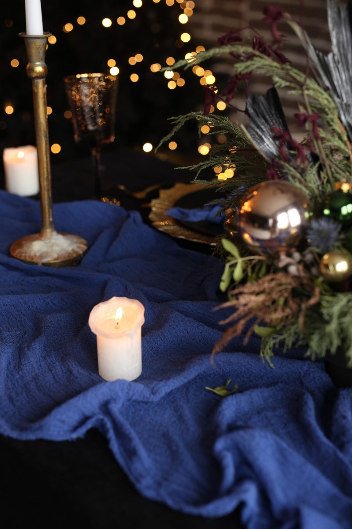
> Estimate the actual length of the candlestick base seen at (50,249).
10.7 cm.
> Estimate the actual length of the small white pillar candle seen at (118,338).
8.8 cm.
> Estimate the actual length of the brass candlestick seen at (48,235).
31.8 cm.
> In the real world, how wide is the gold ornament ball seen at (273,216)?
7.6 cm.
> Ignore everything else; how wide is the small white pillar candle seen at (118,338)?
4.8 cm.
